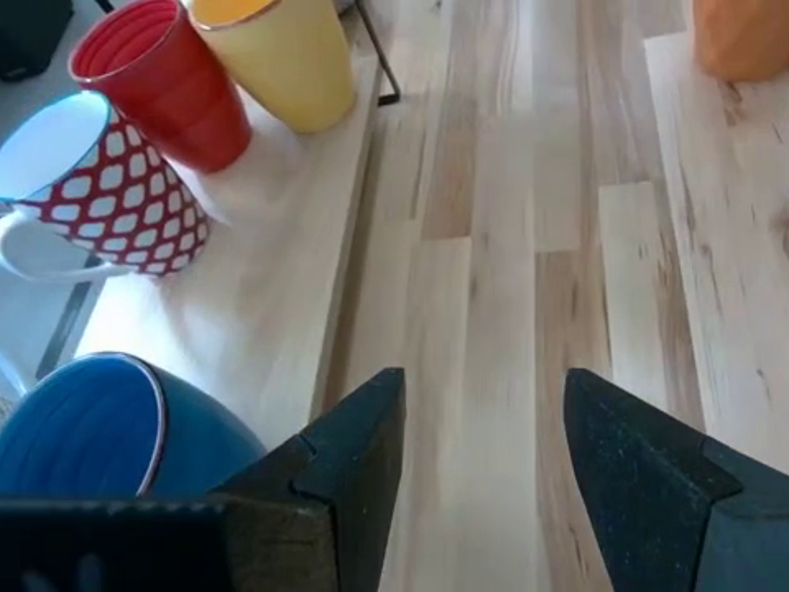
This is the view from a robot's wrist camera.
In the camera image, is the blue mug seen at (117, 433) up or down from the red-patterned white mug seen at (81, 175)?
down
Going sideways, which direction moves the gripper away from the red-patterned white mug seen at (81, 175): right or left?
right
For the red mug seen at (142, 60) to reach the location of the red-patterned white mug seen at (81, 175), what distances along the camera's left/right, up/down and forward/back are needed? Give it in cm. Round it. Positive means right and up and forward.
[-1, -8, -3]
